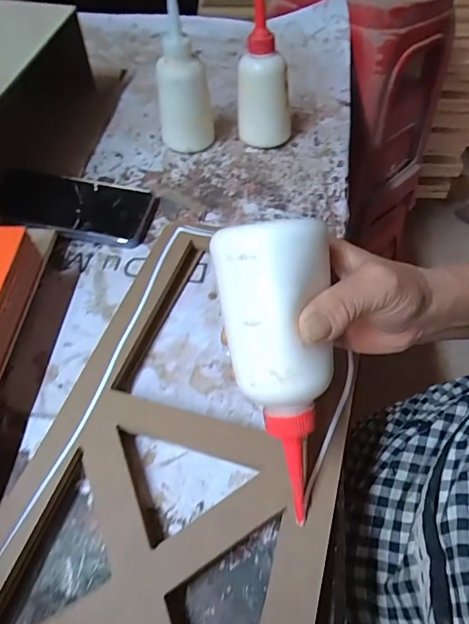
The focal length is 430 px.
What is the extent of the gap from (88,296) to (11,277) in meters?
0.07

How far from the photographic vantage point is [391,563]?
1.066 feet

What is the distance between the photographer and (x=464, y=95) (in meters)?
1.14

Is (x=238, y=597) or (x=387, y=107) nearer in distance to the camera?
(x=238, y=597)

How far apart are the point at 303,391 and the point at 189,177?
35.9 cm

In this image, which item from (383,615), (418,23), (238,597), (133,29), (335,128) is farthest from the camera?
(133,29)

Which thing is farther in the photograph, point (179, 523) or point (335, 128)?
point (335, 128)

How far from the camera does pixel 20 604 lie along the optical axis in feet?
0.84

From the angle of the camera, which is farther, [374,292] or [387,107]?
[387,107]

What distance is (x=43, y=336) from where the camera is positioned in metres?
0.38

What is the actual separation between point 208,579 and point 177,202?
358mm

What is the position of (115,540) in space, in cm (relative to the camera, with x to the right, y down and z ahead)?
(-6.9, 13.3, 25.3)

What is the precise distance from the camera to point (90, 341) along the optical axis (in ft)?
1.22

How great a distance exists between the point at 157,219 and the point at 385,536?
364 mm

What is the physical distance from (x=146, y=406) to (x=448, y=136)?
127.4 centimetres

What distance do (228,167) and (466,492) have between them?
1.326 feet

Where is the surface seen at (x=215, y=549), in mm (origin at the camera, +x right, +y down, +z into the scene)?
(-11, 138, 249)

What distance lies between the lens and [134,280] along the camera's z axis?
0.41 metres

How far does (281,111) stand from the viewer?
0.52m

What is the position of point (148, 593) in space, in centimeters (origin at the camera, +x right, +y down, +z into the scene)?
(-4.7, 15.4, 23.6)

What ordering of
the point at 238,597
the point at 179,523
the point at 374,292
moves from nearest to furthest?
1. the point at 374,292
2. the point at 238,597
3. the point at 179,523

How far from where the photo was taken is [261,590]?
0.25m

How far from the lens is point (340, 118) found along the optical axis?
1.906 feet
